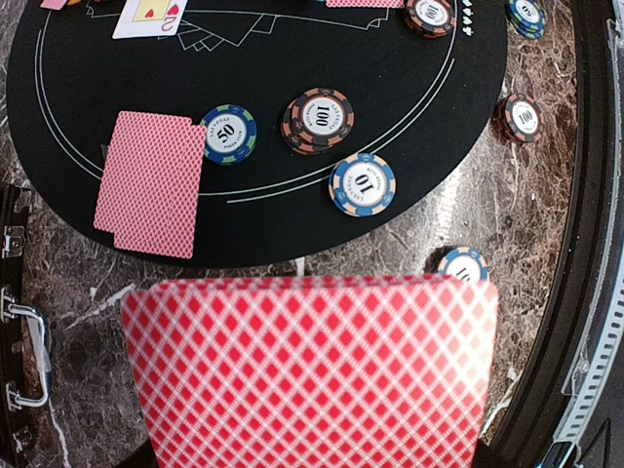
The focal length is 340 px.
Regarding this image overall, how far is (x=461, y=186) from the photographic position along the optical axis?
22.1 centimetres

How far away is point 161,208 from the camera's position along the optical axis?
20.8 cm

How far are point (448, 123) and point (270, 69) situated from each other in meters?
0.134

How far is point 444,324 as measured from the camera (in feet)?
0.153

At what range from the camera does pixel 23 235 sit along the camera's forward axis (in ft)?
0.721

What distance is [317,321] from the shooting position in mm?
48

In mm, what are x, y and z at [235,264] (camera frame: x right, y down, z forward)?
(-46, 20, 221)

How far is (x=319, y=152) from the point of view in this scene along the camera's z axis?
0.697ft

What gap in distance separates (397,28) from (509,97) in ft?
0.330

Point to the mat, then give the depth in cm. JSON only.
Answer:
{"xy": [264, 215], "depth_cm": 22.0}

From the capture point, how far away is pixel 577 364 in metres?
0.219

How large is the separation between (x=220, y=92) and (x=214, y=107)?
12mm

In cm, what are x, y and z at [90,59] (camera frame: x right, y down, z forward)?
(-18.3, -15.0, 21.9)

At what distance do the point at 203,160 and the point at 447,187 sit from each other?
0.172m

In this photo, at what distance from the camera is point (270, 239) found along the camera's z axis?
0.221m
